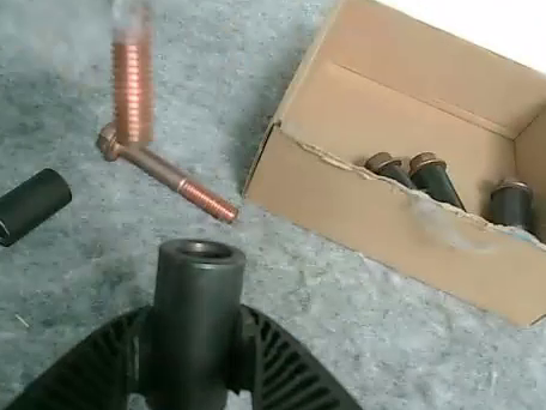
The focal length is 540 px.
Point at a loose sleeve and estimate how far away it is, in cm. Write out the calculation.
Position in the image: (24, 206)
Edge pixels: (13, 189), (39, 225)
Size in the image = sqrt((39 - 13)^2 + (225 - 189)^2) = 44 px
Real size: about 1.8 cm
Distance from the camera = focal length * real size / size in the image = 540 * 1.8 / 44 = 22.1 cm
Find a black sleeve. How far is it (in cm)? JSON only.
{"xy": [196, 327], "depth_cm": 11.1}
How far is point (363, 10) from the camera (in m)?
0.328
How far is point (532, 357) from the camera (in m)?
0.245
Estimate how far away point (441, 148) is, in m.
0.329
